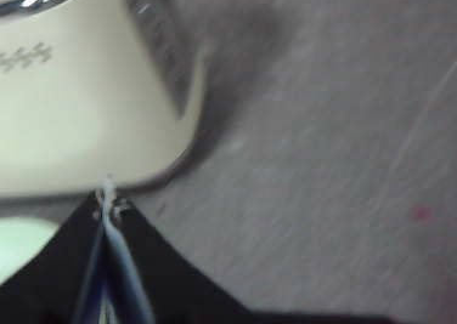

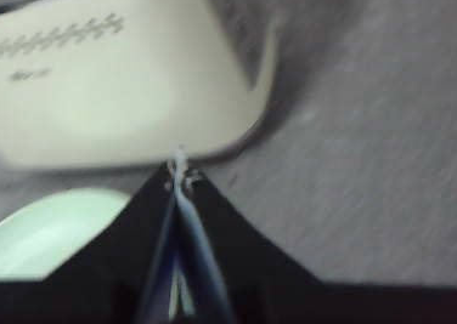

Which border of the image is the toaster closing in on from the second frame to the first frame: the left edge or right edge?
left edge
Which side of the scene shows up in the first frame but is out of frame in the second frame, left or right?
right
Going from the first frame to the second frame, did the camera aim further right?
no
